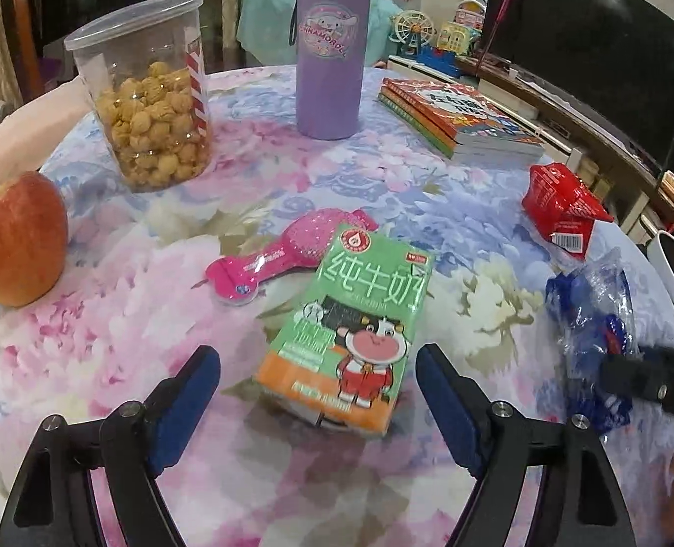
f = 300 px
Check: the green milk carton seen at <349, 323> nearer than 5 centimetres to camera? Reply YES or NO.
NO

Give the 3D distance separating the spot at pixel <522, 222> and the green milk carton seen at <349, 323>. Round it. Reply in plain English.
The estimated distance from the green milk carton seen at <349, 323> to the spot at pixel <522, 222> is 20 centimetres.

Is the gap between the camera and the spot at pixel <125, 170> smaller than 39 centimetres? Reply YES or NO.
YES

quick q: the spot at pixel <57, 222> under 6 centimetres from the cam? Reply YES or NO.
NO

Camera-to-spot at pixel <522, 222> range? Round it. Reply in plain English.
The distance between the lens and the spot at pixel <522, 222> is 22 centimetres.

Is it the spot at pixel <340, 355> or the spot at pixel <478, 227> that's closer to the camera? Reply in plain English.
Out of the spot at pixel <340, 355> and the spot at pixel <478, 227>, closest to the camera is the spot at pixel <340, 355>.

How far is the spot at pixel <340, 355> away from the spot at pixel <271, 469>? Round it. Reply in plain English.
Measured in 3D, the distance from the spot at pixel <340, 355> to the spot at pixel <271, 469> is 6 centimetres.

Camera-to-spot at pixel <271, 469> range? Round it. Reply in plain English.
In camera coordinates, the spot at pixel <271, 469> has a depth of 10 centimetres.

